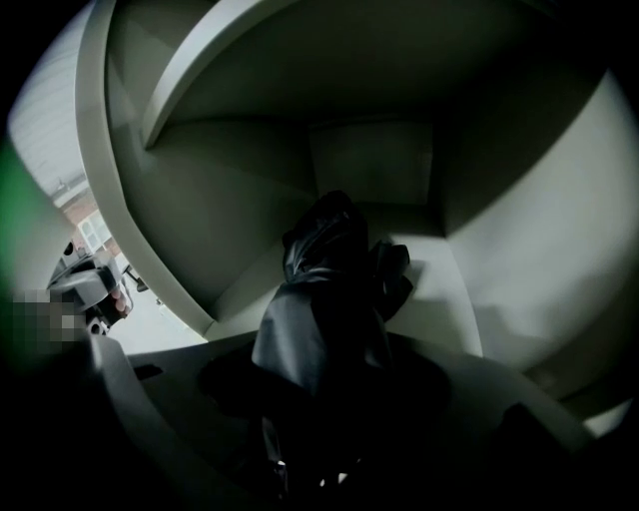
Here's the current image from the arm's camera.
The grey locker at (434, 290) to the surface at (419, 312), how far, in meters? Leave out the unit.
0.037
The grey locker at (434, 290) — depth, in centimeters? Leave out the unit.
13.8
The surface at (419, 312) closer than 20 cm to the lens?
Yes.
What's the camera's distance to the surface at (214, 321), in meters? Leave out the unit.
0.142
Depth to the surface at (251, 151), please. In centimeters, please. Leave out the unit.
18.6
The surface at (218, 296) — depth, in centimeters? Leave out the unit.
17.0
